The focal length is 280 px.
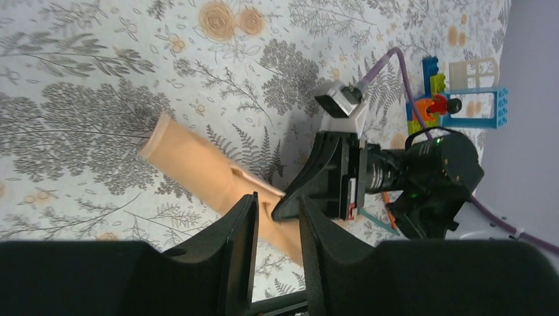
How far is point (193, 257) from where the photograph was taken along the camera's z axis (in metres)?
0.066

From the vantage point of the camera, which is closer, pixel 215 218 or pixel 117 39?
pixel 117 39

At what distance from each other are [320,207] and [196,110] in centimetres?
17.5

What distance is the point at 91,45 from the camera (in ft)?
0.790

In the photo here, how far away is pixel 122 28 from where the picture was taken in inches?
9.90

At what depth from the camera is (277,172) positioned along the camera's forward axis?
369 mm

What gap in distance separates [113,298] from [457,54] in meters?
0.714

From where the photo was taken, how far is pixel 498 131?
2.433ft

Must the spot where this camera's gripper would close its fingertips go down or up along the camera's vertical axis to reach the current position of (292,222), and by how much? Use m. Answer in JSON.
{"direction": "down", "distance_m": 0.054}

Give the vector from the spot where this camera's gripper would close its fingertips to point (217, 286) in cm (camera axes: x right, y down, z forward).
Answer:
(-1.1, 0.8, -8.9)

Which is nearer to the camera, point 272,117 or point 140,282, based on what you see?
point 140,282

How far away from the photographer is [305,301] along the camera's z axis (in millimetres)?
430

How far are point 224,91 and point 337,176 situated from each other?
0.158 m

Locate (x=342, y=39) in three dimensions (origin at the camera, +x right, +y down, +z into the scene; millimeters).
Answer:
(87, -172, 400)

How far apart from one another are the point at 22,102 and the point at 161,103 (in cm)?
10.4

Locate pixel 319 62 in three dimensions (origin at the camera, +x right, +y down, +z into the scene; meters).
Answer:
(0.052, -0.133, 0.383)

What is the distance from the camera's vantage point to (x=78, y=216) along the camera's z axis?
253mm

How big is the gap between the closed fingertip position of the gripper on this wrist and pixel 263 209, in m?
0.169

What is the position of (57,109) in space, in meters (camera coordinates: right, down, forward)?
(-0.187, -0.043, 0.234)

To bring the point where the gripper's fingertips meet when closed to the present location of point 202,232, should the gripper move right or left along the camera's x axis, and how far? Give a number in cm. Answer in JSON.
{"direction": "left", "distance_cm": 2.3}

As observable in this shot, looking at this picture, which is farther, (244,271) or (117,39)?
(117,39)

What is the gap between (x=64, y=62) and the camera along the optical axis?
0.232 m

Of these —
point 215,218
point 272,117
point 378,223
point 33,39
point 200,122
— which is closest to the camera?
point 33,39

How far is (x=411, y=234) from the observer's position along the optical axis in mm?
363

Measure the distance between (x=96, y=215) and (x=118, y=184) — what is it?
34 mm

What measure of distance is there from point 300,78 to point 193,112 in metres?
0.149

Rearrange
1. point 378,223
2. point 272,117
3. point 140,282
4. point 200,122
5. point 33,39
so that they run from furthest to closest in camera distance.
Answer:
1. point 378,223
2. point 272,117
3. point 200,122
4. point 33,39
5. point 140,282
